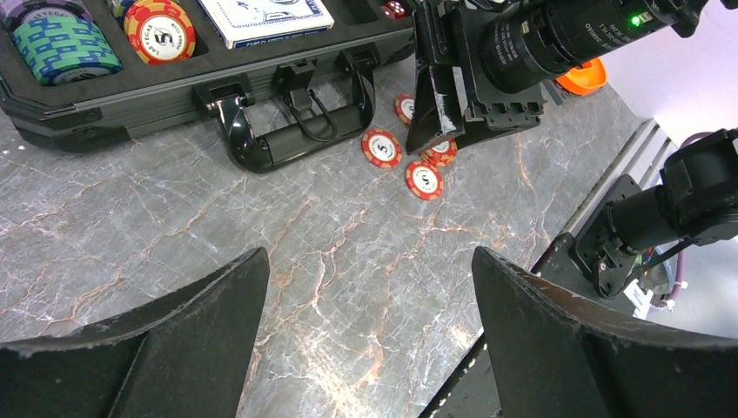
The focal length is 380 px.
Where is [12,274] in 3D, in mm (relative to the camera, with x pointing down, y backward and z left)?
(34, -199, 193)

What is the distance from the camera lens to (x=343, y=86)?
0.35 meters

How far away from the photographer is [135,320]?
0.08 metres

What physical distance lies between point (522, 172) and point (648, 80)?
372 mm

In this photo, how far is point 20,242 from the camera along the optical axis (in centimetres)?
20.5

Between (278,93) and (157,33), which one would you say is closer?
(157,33)

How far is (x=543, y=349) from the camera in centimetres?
8.7

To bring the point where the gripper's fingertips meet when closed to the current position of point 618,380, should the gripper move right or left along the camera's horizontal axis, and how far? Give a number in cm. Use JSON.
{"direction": "right", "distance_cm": 4.2}

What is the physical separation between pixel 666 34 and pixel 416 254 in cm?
55.6

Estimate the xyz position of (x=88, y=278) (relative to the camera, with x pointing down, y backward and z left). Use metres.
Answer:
(0.039, -0.212, 0.163)

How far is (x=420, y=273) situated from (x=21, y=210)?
10.36 inches

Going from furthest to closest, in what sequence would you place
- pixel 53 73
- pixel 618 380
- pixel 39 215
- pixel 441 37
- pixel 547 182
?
pixel 547 182 → pixel 441 37 → pixel 39 215 → pixel 53 73 → pixel 618 380

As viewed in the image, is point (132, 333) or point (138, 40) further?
point (138, 40)

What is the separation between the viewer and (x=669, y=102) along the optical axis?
0.61 meters

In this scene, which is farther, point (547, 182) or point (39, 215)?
point (547, 182)

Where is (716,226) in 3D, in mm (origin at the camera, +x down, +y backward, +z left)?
(15, -339, -311)

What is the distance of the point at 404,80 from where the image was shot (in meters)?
0.39

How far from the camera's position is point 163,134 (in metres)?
0.26

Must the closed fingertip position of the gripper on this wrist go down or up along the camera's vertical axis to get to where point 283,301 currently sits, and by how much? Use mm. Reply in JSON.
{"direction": "down", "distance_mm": 43}

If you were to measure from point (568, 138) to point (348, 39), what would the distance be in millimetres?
340

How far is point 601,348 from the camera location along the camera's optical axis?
0.07 metres

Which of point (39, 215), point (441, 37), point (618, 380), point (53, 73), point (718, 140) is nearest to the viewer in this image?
point (618, 380)

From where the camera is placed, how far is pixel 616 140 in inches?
21.64

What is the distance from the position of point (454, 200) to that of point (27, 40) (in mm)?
313

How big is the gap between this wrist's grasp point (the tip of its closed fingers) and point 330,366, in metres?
0.14

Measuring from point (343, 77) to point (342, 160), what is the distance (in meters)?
0.09

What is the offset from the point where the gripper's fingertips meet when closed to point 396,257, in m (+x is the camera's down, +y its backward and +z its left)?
(0.020, -0.158, -0.019)
